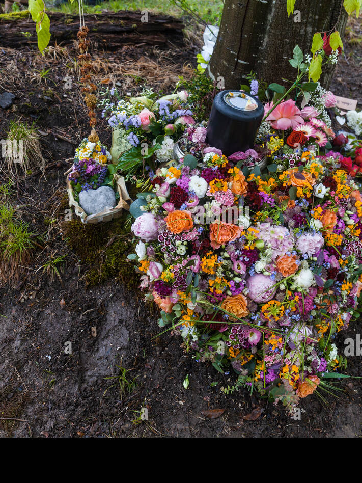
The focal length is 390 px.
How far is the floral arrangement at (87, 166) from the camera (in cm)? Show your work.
Edge pixels: (85, 138), (85, 190)
Physical span ≈ 34.1 cm
Apparent span = 190 - 138 = 52 px
Distance from the camera = focal length × physical span / apparent span = 390 × 34.1 / 52 = 255.8 cm
